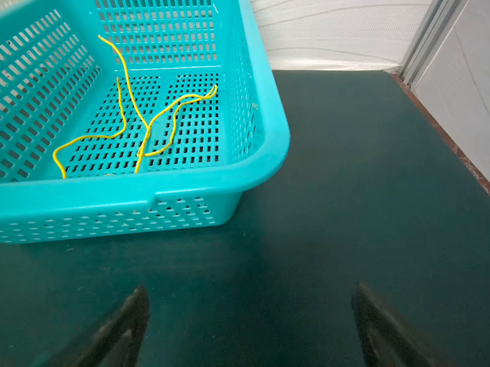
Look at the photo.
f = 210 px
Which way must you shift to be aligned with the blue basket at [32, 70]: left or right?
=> Pretty sure it's left.
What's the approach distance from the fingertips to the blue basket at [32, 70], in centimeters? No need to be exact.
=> 19 cm along the approach axis.
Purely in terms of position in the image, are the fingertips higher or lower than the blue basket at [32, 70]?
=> In the image, the fingertips appear lower than the blue basket at [32, 70].
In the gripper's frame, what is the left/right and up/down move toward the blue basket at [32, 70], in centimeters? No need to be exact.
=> The gripper should go 23 cm left and 8 cm up.
